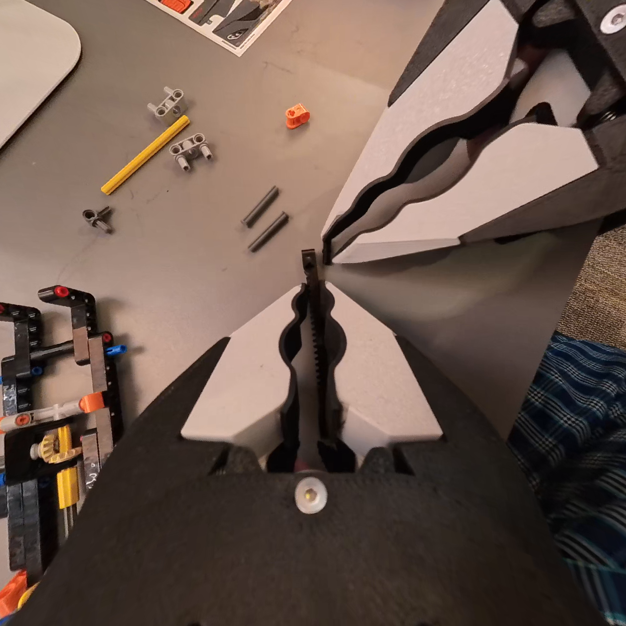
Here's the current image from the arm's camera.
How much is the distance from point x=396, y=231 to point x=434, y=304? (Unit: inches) Approximately 2.3in.
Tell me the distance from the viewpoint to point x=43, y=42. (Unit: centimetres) Approximately 18.2cm.
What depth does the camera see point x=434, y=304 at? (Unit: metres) Approximately 0.154m.
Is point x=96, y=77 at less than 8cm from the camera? No.
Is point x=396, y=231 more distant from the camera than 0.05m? Yes.
